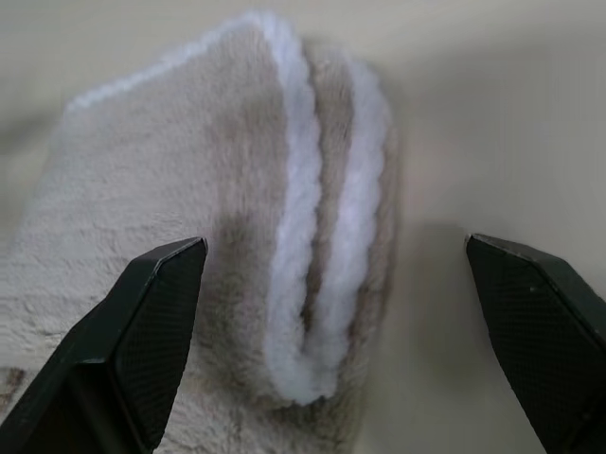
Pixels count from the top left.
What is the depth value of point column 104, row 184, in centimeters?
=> ~13.5cm
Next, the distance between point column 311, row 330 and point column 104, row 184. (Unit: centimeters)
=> ~9.5cm
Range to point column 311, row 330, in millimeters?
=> ~90mm
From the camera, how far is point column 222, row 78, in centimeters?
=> ~12.7cm
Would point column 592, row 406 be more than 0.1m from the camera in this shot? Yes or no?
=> no
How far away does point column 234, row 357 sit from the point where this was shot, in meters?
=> ~0.086m
